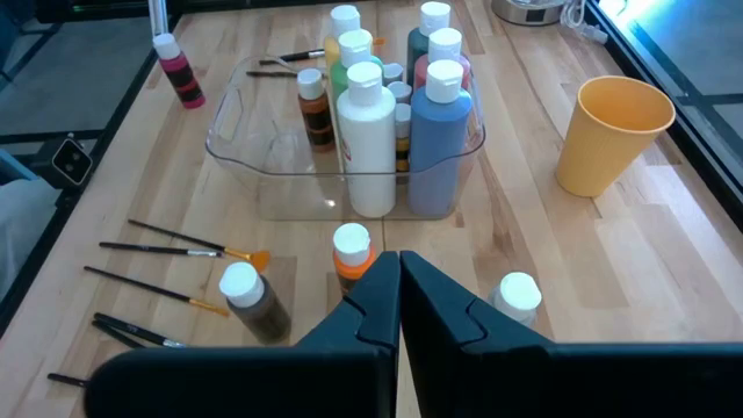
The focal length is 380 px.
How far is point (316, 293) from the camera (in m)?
0.361
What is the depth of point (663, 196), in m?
0.405
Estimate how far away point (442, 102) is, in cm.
29.1
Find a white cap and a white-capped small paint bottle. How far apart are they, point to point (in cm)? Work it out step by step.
White cap: at (240, 283), depth ≈ 26.1 cm
White-capped small paint bottle: at (514, 297), depth ≈ 24.4 cm
Difference across the image ≈ 18.5 cm
Depth difference = 26.1 - 24.4 = 1.7 cm
Distance = √(difference across the image² + depth difference²) = √(18.5² + 1.7²) = 18.6 cm
